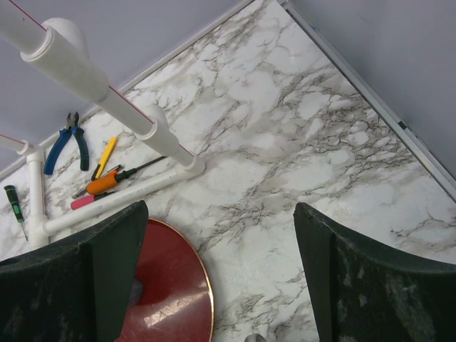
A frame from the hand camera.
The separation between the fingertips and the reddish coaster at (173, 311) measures 37 cm.
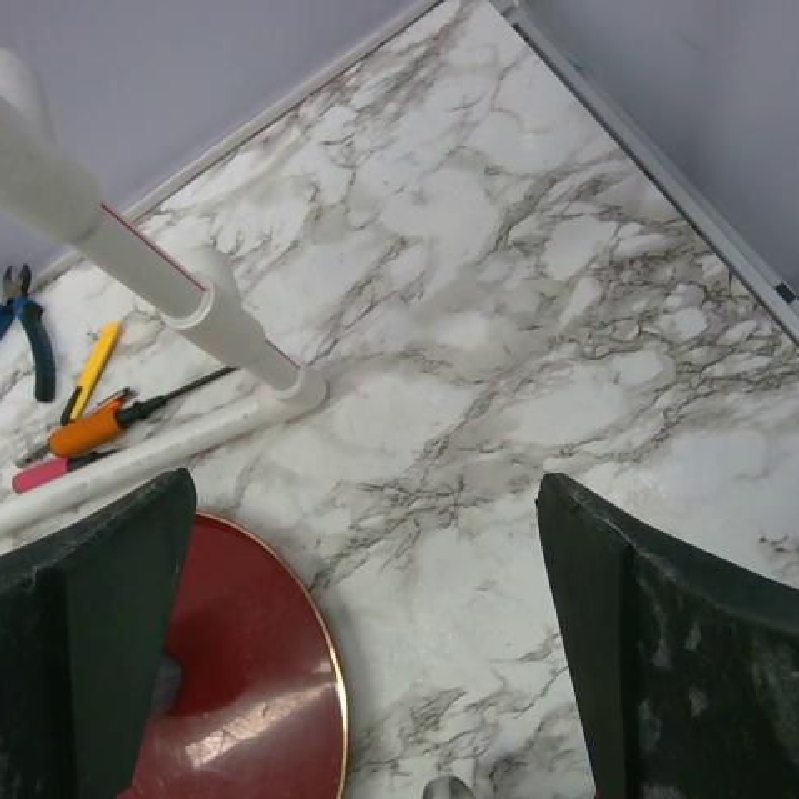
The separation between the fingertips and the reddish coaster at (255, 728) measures 37 cm.
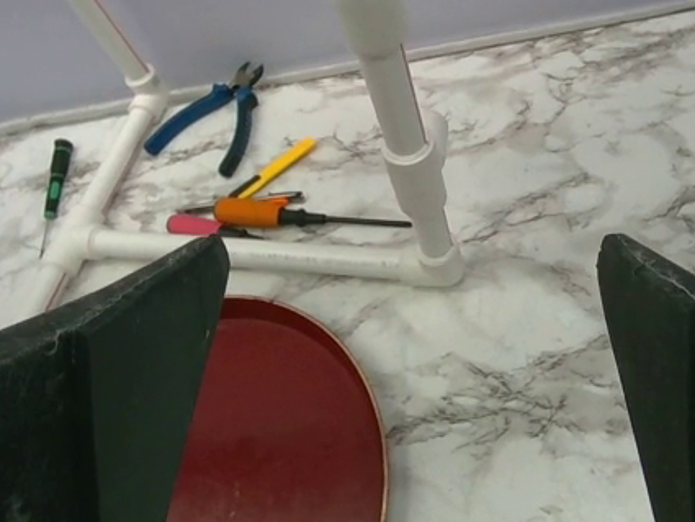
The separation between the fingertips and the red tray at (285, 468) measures 38 cm.
